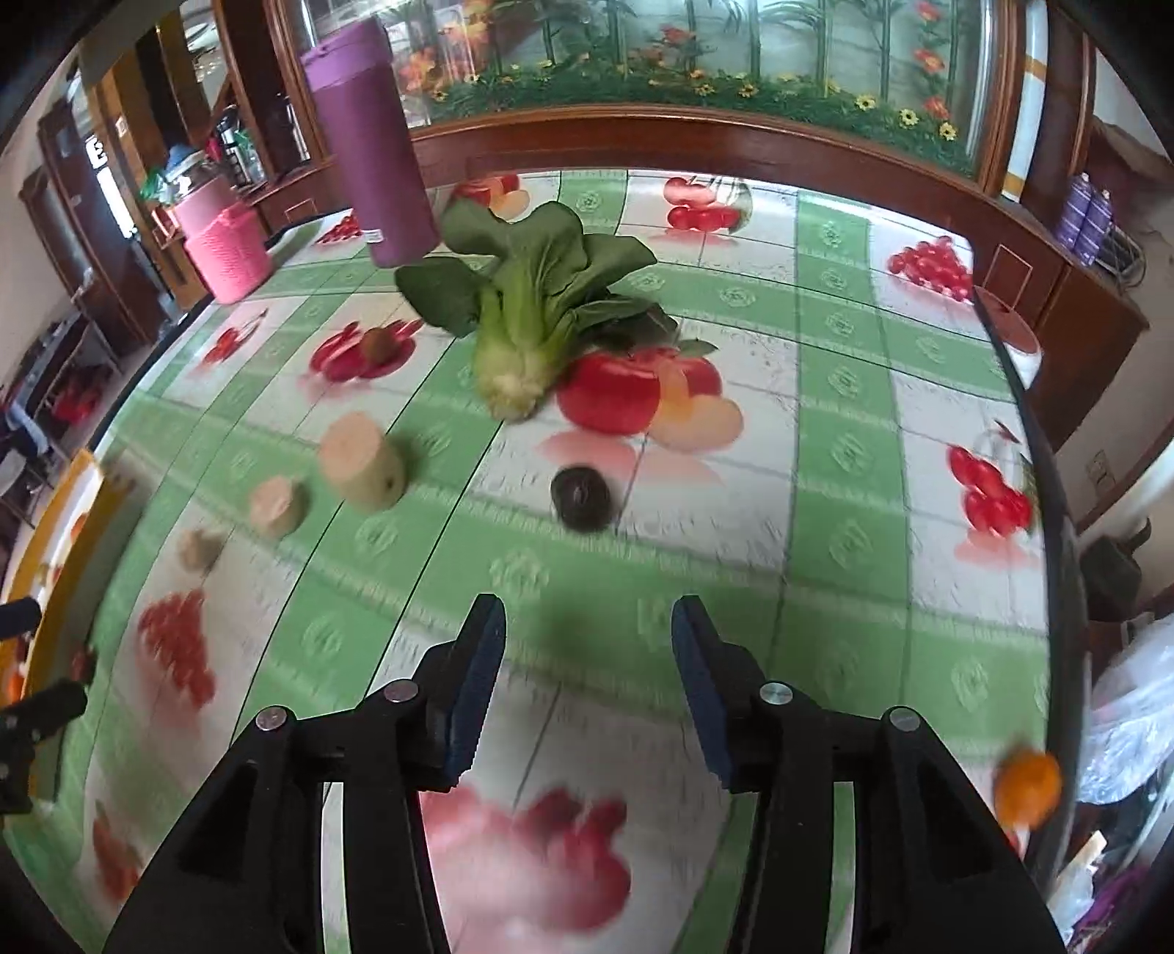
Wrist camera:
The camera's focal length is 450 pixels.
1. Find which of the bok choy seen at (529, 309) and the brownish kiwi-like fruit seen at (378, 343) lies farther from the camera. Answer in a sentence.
The brownish kiwi-like fruit is further.
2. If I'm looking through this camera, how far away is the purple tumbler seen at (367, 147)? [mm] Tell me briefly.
Maybe 232 mm.
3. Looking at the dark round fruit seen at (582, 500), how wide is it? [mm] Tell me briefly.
Looks like 22 mm.
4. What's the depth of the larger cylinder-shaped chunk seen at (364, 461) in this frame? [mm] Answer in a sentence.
The larger cylinder-shaped chunk seen at (364, 461) sits about 168 mm away.
